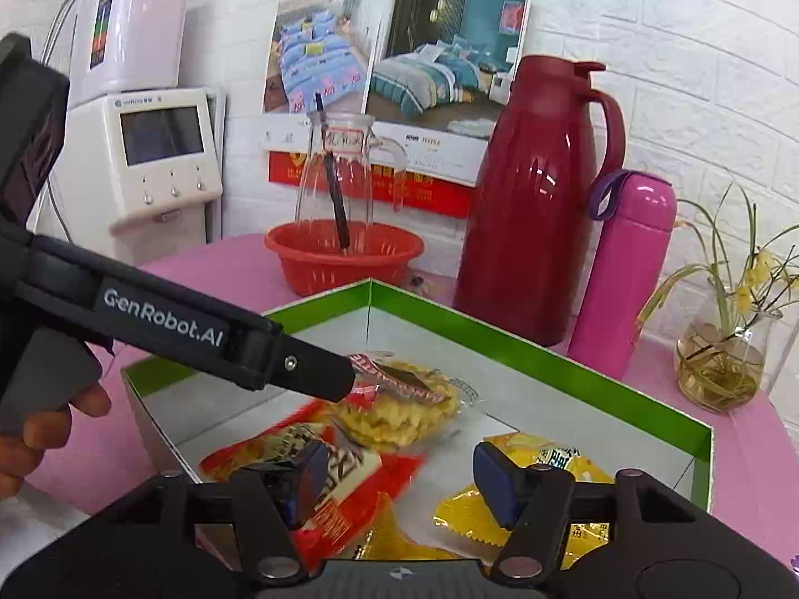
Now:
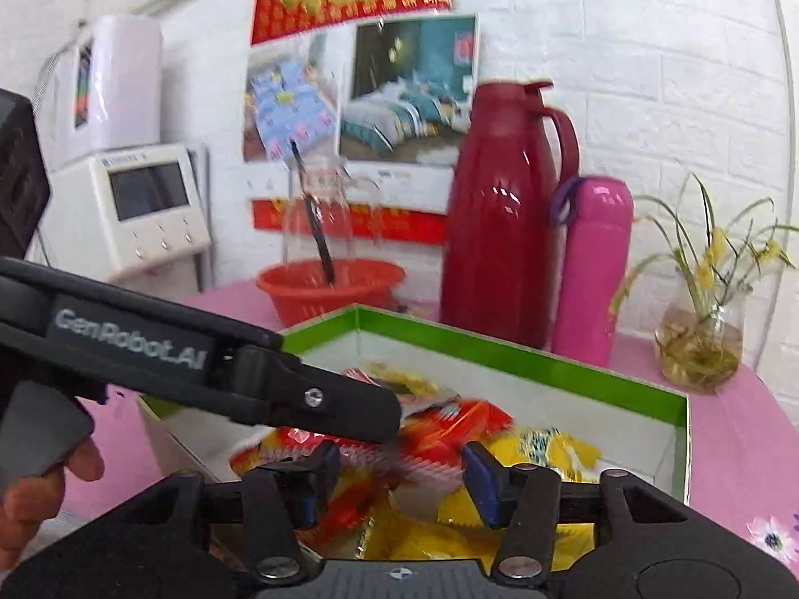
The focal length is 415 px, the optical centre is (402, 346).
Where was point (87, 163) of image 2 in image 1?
[100, 104]
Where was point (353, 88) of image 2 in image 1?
[388, 46]
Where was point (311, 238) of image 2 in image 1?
[328, 198]
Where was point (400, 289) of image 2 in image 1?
[416, 261]
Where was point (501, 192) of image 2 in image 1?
[537, 173]
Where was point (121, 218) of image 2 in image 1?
[131, 162]
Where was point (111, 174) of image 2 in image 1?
[124, 115]
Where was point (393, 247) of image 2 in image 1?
[413, 215]
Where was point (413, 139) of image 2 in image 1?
[446, 105]
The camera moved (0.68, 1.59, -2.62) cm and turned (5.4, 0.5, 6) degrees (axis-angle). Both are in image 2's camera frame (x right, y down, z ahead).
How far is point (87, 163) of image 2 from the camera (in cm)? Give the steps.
Match in image 1: (100, 104)
Lens distortion: too large to triangulate
Depth by eye ≈ 49.2 cm
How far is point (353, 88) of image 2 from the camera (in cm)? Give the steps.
Match in image 1: (388, 46)
Lens distortion: too large to triangulate
Depth by eye ≈ 50.3 cm
